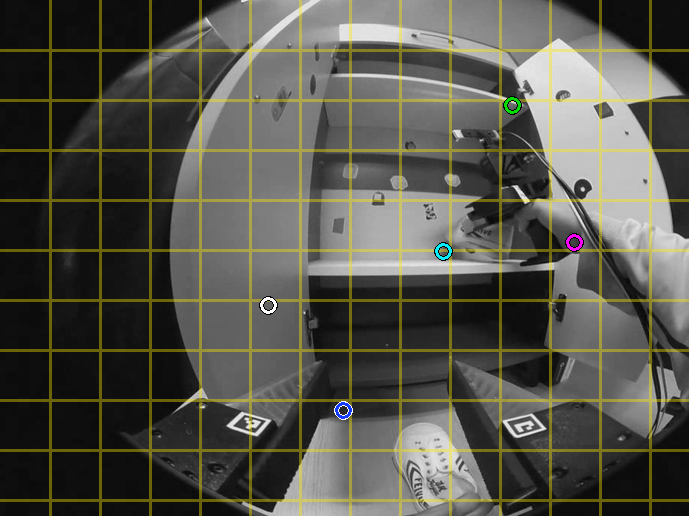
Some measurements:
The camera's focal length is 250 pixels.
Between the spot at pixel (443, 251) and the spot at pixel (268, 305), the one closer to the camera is the spot at pixel (268, 305).
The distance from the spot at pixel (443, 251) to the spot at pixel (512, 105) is 48 centimeters.
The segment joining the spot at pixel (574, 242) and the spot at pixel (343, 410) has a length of 51 centimeters.
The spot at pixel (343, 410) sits 40 centimeters from the camera.
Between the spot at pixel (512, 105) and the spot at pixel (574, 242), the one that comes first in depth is the spot at pixel (574, 242).
